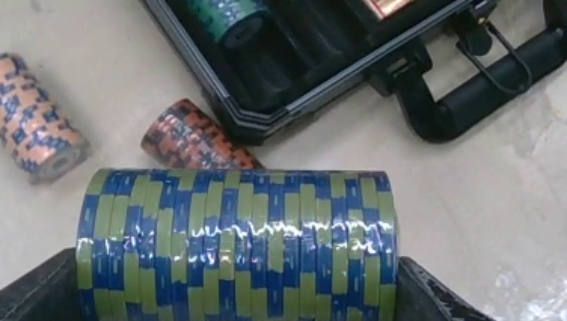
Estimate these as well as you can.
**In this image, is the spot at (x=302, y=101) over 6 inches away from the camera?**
Yes

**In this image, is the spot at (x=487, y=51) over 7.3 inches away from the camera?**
Yes

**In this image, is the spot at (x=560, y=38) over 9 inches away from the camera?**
Yes

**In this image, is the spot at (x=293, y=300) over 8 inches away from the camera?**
No

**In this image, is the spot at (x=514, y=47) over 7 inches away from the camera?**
Yes

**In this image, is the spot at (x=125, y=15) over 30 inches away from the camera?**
No

